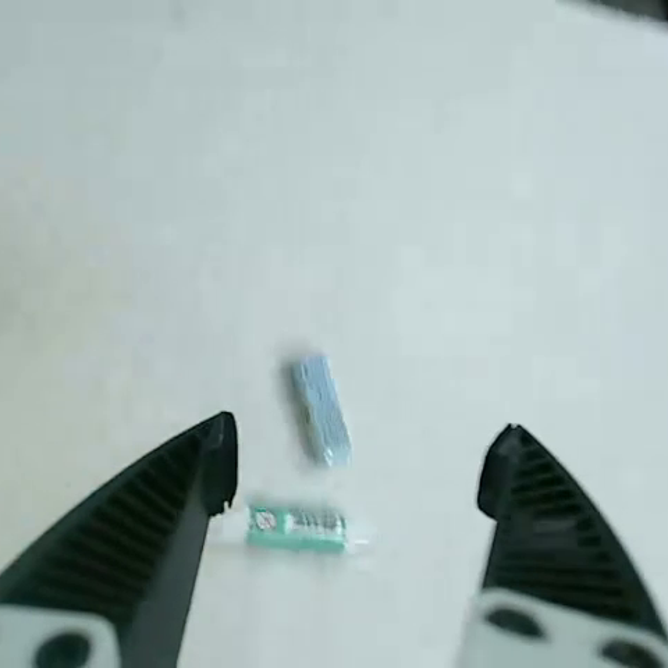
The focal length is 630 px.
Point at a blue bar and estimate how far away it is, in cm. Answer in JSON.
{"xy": [319, 407], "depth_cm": 34.2}
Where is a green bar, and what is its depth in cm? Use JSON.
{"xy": [298, 525], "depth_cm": 32.7}
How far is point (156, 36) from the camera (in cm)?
37.3
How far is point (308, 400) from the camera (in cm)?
34.3
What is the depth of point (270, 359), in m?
0.344
